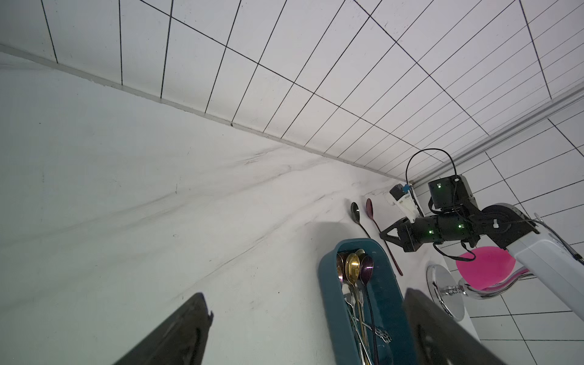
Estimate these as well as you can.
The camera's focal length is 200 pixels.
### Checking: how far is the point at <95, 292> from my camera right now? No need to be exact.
22cm

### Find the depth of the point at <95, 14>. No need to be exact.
27cm

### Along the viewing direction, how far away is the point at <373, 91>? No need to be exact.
47cm

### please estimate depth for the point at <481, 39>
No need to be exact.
41cm

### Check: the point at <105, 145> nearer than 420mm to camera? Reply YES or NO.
YES

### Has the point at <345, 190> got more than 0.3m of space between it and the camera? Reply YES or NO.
YES

